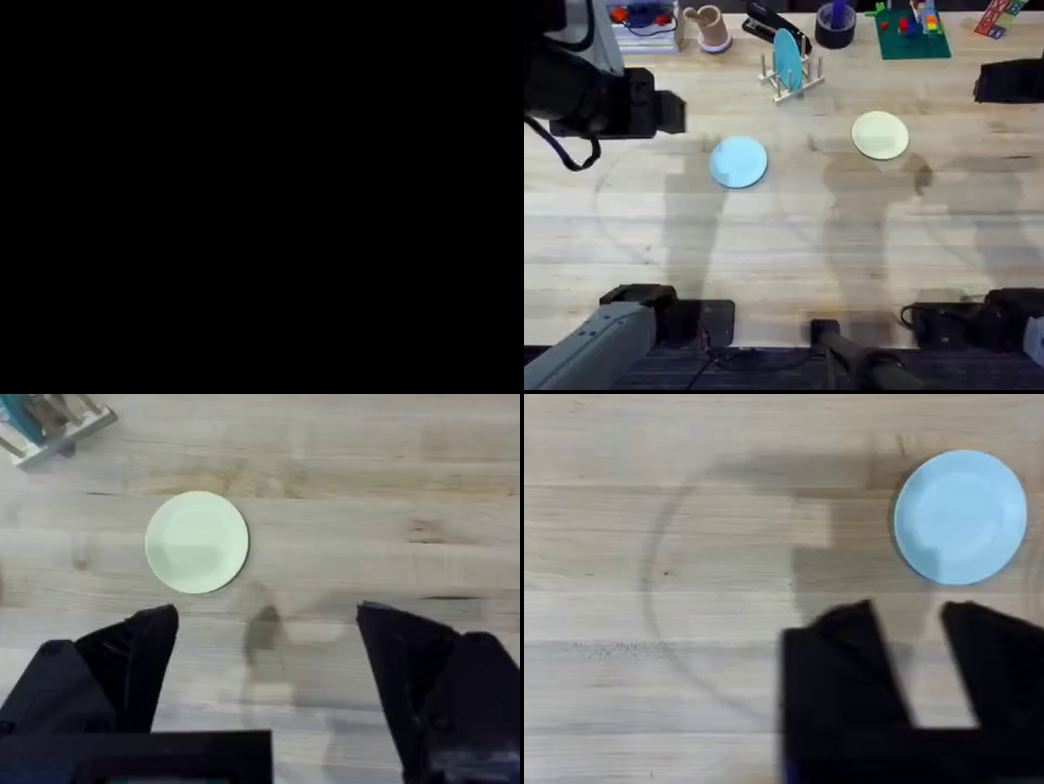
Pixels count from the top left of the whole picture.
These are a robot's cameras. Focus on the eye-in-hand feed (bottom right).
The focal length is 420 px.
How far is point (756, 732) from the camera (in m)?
0.40
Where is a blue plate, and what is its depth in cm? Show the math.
Pixel: (961, 515)
Endpoints: (891, 517), (1027, 517)
Size in pixels = 1027 − 891 = 136 px
Physical size ≈ 11.6 cm
Depth = focal length × physical size / size in pixels = 420 × 11.6 / 136 = 35.8 cm
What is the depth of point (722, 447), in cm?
35.6
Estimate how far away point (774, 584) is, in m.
0.38
